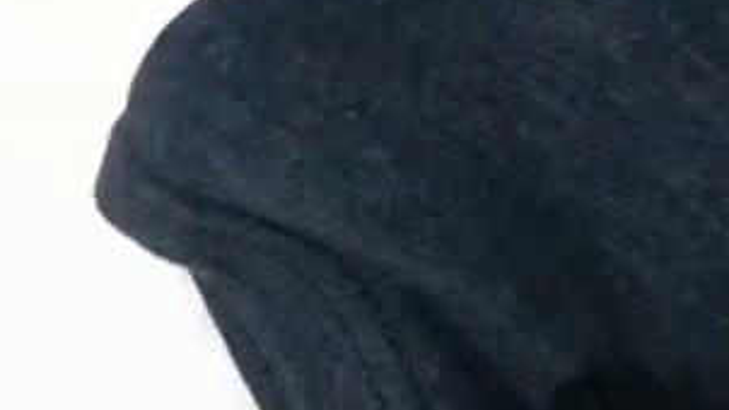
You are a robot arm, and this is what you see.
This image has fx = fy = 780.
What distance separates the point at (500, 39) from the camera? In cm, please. 11.6
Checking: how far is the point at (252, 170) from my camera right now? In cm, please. 12.2
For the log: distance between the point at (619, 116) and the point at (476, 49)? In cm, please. 2.3
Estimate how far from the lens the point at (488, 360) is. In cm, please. 11.2
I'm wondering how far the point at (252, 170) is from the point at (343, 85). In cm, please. 1.8
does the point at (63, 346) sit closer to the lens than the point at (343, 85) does no
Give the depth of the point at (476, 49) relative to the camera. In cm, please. 11.7
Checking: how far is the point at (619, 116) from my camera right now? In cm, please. 10.8
